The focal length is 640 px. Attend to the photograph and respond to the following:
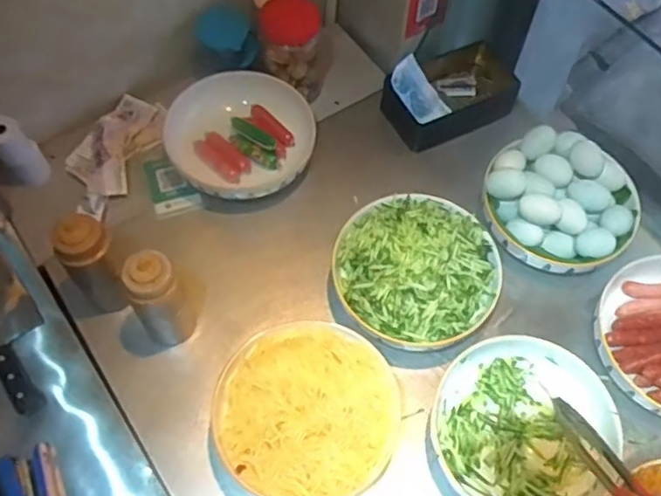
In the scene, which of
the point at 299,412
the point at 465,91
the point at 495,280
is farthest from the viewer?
the point at 465,91

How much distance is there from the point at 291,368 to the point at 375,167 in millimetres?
372

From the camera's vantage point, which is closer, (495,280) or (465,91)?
(495,280)

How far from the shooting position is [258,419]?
0.752 meters

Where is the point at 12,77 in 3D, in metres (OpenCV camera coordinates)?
(-0.422, -0.227, 0.870)

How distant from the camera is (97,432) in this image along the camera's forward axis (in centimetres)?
79.7

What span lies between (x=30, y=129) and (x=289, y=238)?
39.2 cm

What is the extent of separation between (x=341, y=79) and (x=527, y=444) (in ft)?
2.220

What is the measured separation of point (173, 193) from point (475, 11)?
1.980ft

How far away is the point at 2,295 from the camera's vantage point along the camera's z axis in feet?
2.801

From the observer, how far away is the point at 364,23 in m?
1.102

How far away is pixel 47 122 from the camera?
93.8cm

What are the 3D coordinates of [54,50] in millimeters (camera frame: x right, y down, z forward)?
(-400, -287, 946)

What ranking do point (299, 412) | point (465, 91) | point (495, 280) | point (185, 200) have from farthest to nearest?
point (465, 91), point (185, 200), point (495, 280), point (299, 412)

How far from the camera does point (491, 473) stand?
77.3 cm

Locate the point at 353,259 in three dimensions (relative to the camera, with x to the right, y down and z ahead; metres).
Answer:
(0.031, 0.016, 0.860)

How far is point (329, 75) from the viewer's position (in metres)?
1.104

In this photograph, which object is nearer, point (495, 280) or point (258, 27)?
point (495, 280)

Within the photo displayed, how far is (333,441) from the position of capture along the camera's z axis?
74.6cm

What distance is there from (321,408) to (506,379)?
0.247 m

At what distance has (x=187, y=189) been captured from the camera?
97.1cm

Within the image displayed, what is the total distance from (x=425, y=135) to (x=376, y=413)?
457 mm

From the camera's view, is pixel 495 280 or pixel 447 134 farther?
pixel 447 134
